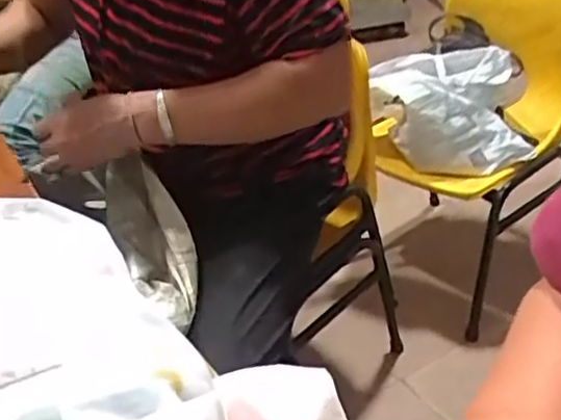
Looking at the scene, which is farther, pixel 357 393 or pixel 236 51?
pixel 357 393

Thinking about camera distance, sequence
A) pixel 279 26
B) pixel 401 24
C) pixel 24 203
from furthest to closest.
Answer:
pixel 401 24, pixel 279 26, pixel 24 203

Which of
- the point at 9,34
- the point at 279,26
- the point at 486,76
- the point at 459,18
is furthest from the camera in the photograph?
the point at 459,18

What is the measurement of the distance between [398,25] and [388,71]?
4.664ft

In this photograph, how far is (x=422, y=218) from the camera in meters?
1.63

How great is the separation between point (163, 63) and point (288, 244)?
26.1cm

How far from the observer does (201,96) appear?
769mm

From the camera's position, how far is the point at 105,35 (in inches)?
34.77

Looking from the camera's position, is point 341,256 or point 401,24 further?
point 401,24

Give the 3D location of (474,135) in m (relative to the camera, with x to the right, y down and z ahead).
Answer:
(0.329, -0.126, 1.165)

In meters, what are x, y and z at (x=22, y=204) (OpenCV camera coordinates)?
(-0.240, -0.005, 0.631)

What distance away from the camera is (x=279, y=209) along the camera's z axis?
0.86 meters

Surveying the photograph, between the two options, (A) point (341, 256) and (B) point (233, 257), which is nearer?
(B) point (233, 257)

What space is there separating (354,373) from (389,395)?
2.89 inches

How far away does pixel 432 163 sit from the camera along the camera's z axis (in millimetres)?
1229

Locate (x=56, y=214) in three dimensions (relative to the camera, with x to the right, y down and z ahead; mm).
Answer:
(-212, 4, 644)

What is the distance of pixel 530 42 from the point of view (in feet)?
4.62

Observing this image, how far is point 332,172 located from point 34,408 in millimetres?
557

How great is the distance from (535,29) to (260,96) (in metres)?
0.87

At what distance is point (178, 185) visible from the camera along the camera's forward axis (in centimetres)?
85.0

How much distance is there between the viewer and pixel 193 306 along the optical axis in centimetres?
74.6

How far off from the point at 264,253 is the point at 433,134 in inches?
20.23

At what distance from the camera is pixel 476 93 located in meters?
1.18
